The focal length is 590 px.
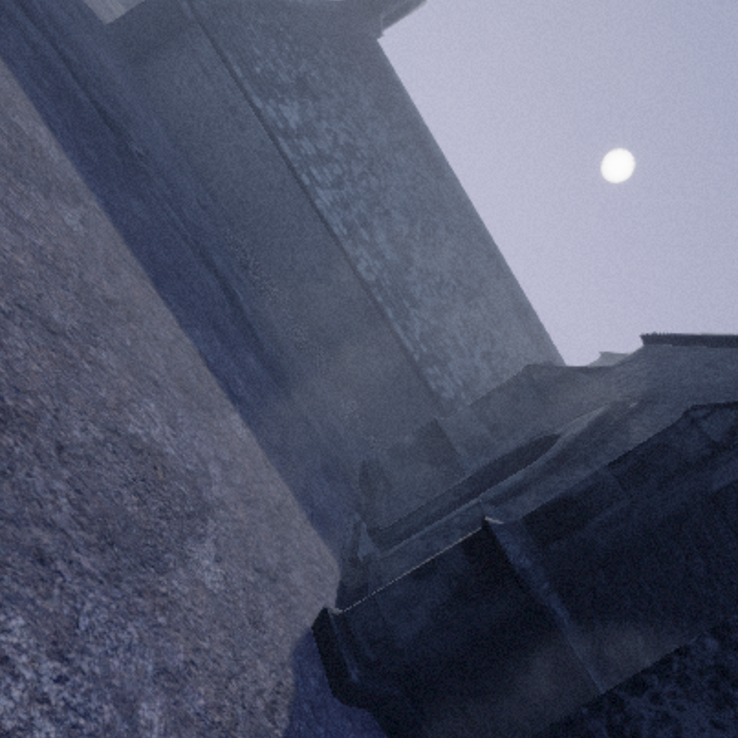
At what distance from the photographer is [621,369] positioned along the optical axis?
41.2ft

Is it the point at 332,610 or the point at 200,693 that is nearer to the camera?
the point at 200,693

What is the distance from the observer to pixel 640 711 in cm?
464

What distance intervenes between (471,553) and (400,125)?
23.6 metres

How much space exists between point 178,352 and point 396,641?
468 cm

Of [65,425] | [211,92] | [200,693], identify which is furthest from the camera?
[211,92]

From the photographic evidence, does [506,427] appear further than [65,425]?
Yes

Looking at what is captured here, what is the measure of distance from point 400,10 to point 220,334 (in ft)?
76.6

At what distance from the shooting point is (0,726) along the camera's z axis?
2764 millimetres

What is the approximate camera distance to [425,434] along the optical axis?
14011 mm

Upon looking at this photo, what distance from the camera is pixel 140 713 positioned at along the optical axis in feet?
11.7

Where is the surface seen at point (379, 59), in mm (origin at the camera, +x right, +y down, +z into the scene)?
(604, -13678, 26939)

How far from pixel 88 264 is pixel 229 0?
19257 millimetres

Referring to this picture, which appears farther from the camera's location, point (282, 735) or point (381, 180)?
point (381, 180)

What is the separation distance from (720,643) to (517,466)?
6.10 metres

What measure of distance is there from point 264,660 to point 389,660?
1535 millimetres

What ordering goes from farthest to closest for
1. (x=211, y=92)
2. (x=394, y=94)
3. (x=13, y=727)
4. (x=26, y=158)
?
1. (x=394, y=94)
2. (x=211, y=92)
3. (x=26, y=158)
4. (x=13, y=727)

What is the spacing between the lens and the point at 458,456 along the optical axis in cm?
1310

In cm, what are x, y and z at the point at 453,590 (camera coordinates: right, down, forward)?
(91, 235, 603)

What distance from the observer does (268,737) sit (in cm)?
457

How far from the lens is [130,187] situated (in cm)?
1108

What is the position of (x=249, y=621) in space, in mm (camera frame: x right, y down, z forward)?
(-1093, 2365, 5424)

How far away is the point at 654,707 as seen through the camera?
458 cm
